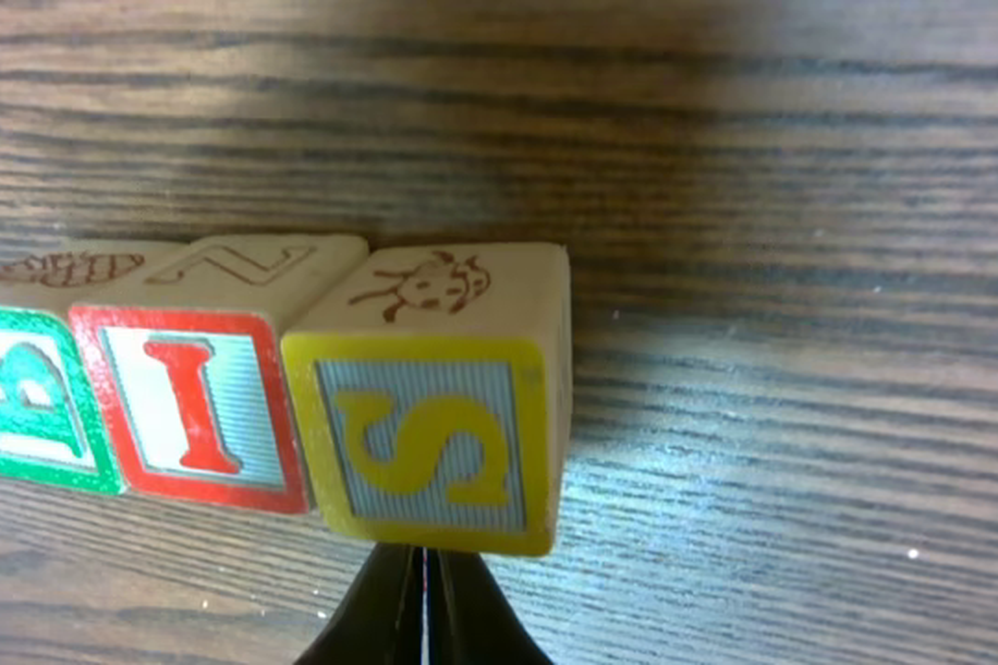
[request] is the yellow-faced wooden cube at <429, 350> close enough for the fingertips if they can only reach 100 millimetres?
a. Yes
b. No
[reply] a. Yes
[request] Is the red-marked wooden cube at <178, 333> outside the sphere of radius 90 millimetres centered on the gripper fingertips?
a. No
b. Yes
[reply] a. No
